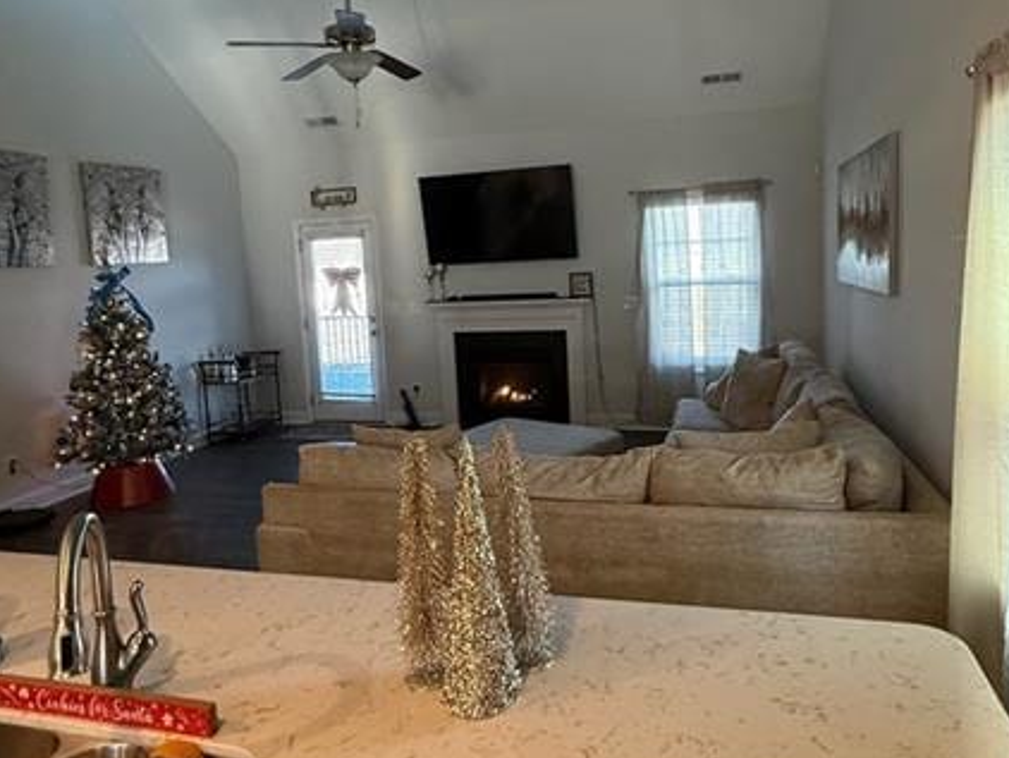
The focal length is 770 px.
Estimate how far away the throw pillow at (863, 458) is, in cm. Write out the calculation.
Opposite edges: (852, 411), (885, 513)
True size ≈ 32.7 cm
Size in pixels = sqrt((885 - 852)^2 + (513 - 411)^2) = 107 px
Depth = focal length * true size / size in pixels = 770 * 32.7 / 107 = 235.3 cm
